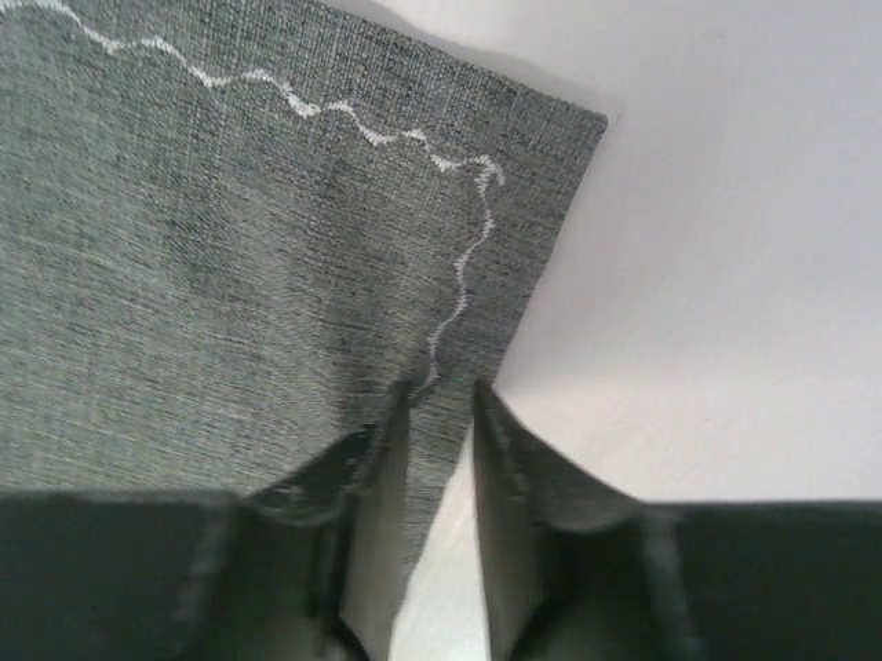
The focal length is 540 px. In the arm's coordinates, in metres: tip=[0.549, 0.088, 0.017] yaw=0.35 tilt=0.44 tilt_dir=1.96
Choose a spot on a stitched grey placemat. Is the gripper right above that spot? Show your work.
Stitched grey placemat: pixel (277, 210)
Going straight down, the gripper lands at: (438, 388)
Offset right in the picture ≈ -0.038 m
Offset up in the picture ≈ 0.049 m
Picture right, in the arm's axes = (cos(yaw), sin(yaw)) = (cos(0.35), sin(0.35)) = (0.939, 0.343)
Picture up, in the arm's axes = (-sin(yaw), cos(yaw)) = (-0.343, 0.939)
Move = offset right × picture right + offset up × picture up = -0.038 × (0.939, 0.343) + 0.049 × (-0.343, 0.939) = (-0.052, 0.033) m
Target = tip + move = (0.549, 0.088) + (-0.052, 0.033) = (0.497, 0.121) m
Length of the move = √((-0.052)² + 0.033²) = 0.062 m
Lined up (within 0.02 m)? 0.062 ≥ 0.02, so no
